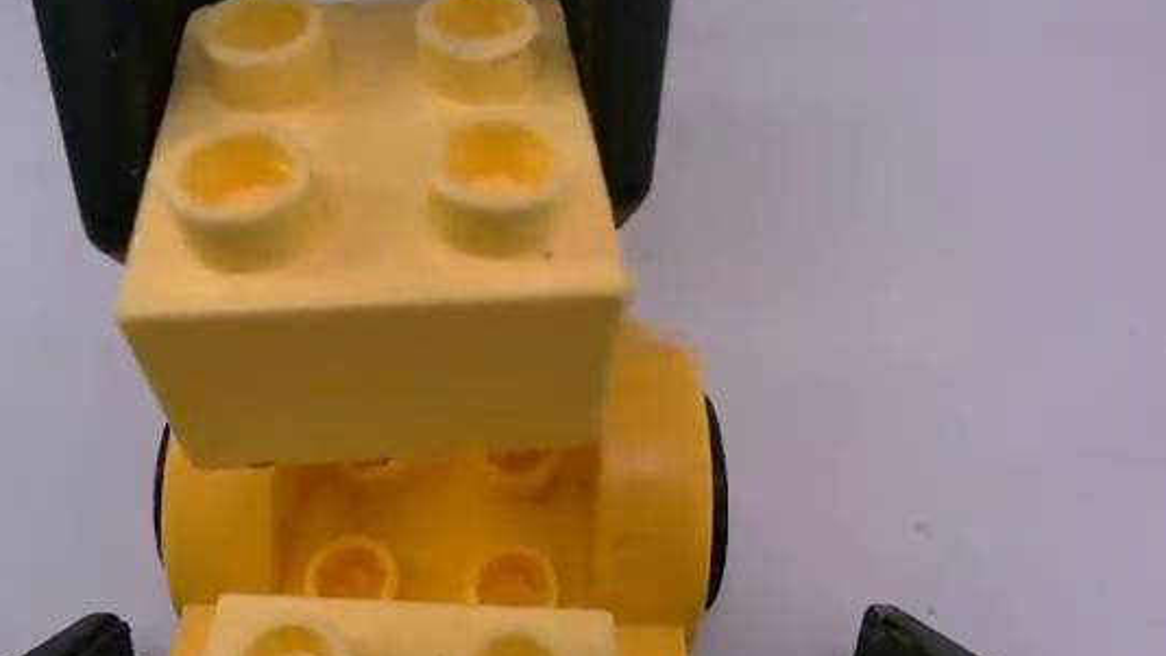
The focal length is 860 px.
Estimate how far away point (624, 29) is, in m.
0.064
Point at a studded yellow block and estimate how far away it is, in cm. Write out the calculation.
Position in the image: (375, 269)
Edge pixels: (133, 237), (610, 210)
Size in the image = √((610 - 133)² + (237 - 210)²) = 478 px
Actual size ≈ 3.2 cm
Distance = focal length × actual size / size in the image = 860 × 3.2 / 478 = 5.8 cm
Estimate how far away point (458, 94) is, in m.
0.065
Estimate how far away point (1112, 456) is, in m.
0.122
